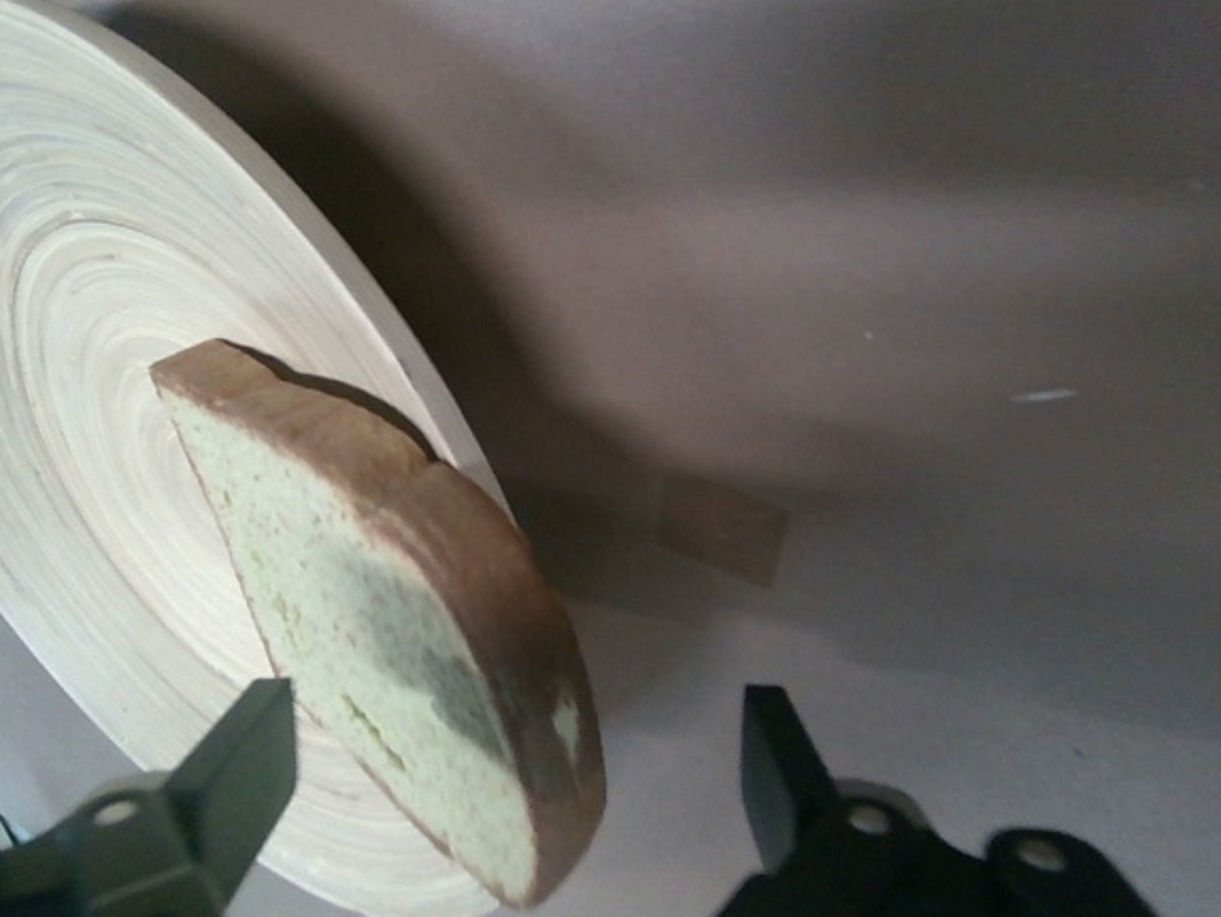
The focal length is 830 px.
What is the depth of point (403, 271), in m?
0.197
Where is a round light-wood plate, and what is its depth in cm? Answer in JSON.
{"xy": [90, 224], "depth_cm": 22.0}
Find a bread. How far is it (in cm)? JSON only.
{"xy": [420, 635], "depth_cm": 15.6}
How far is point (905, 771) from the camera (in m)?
0.187
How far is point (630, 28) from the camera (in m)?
0.146
